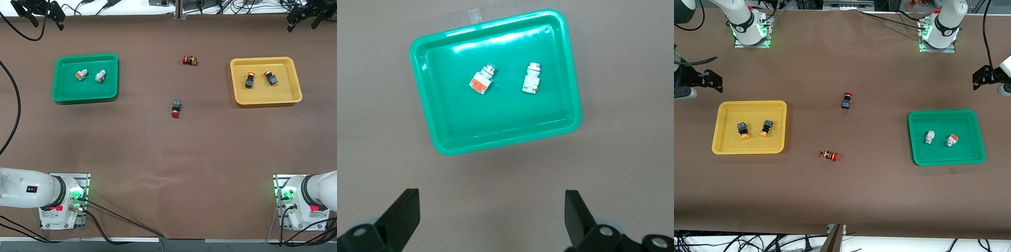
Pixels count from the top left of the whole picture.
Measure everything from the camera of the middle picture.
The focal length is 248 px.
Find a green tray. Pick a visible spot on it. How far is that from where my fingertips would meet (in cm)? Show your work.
Where the fingertips would meet: pixel (492, 195), depth ≈ 16.4 cm
Green tray: pixel (494, 125), depth ≈ 56.9 cm
Ahead = object depth - fingertip depth = 56.9 - 16.4 = 40.5 cm
Right of the fingertips ≈ -2.3 cm
Down from the fingertips ≈ -0.9 cm
Distance = √(ahead² + right² + down²) = √(40.5² + (-2.3)² + (-0.9)²) = 40.6 cm
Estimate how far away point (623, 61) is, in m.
0.54
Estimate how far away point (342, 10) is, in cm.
53.1
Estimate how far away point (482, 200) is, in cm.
60.8
